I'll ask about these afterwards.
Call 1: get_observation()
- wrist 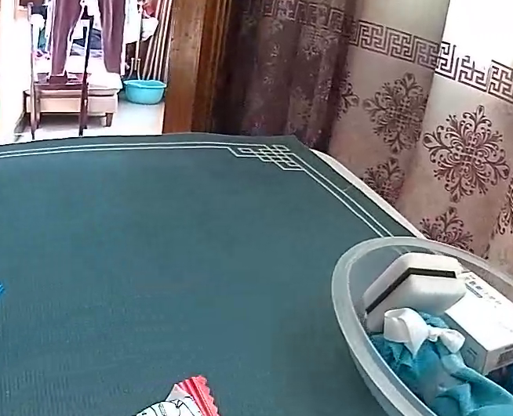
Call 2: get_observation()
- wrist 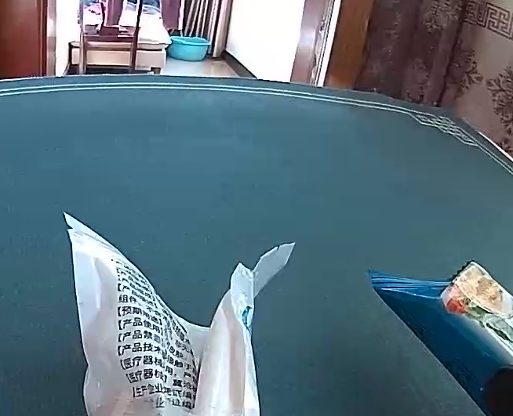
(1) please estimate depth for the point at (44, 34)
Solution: The camera is 115.5 cm from the point at (44, 34).
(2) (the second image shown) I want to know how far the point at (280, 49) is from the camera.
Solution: 326.5 cm from the camera.
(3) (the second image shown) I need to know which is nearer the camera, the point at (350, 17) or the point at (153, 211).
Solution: Looks like the point at (153, 211).
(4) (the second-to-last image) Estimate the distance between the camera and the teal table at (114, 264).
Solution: Estimated at 31.2 cm.
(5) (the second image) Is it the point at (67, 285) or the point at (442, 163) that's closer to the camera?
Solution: Closer: the point at (67, 285)
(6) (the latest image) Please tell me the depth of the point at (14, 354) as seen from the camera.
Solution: Roughly 14.9 cm.
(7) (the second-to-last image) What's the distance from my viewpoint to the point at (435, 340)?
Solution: About 25.1 cm.
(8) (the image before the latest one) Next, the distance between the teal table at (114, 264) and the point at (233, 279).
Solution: 8.2 cm or so.
